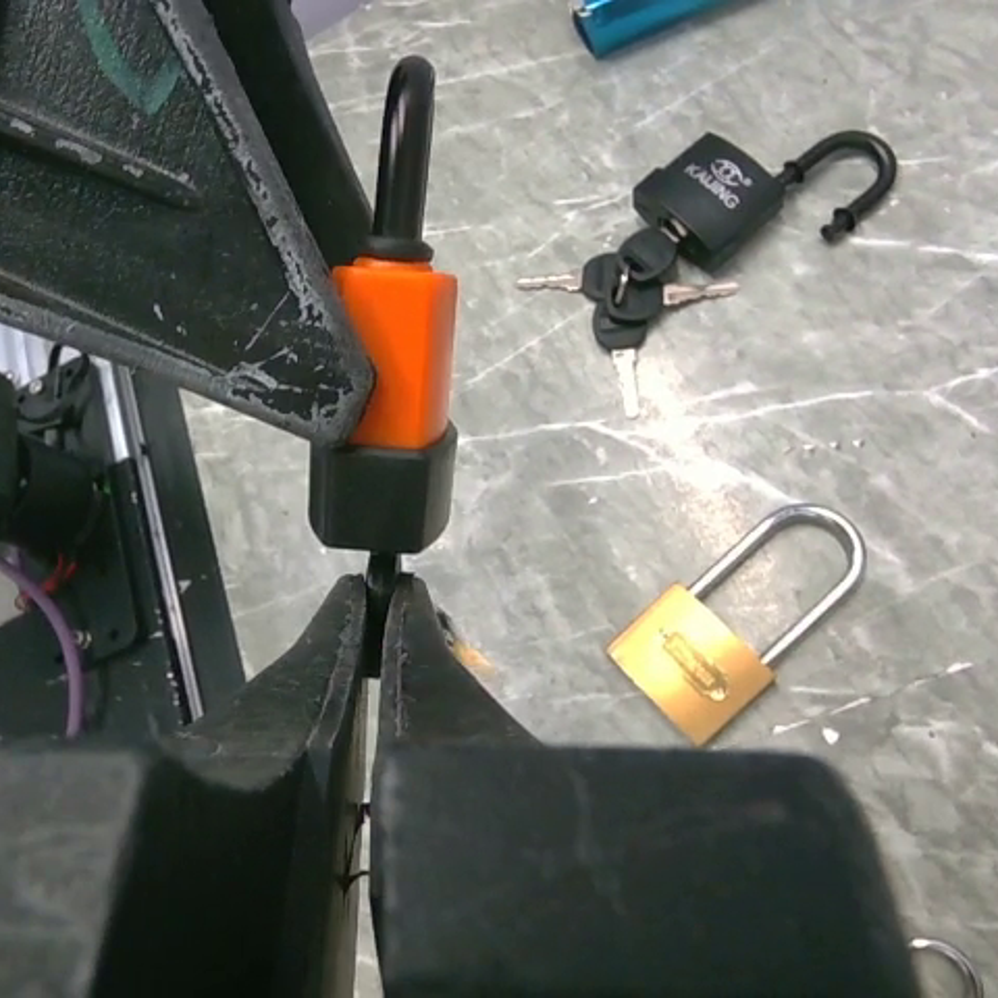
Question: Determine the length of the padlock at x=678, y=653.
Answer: Around 115 mm

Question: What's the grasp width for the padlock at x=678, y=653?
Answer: Around 46 mm

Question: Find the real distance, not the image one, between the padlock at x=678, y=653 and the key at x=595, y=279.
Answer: Around 194 mm

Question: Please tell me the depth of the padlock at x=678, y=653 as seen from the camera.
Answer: Around 349 mm

